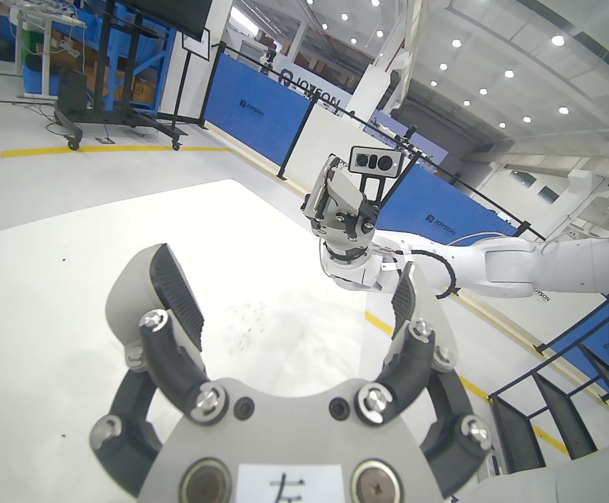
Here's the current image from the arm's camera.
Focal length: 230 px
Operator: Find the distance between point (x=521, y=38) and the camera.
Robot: 9.8 feet
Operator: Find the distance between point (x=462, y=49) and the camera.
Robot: 13.1 feet
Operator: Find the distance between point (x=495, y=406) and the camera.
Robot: 5.0 feet
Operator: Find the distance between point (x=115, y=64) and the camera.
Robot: 6.6 feet
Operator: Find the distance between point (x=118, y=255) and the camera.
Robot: 1.2 feet
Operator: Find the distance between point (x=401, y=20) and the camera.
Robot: 12.2 feet
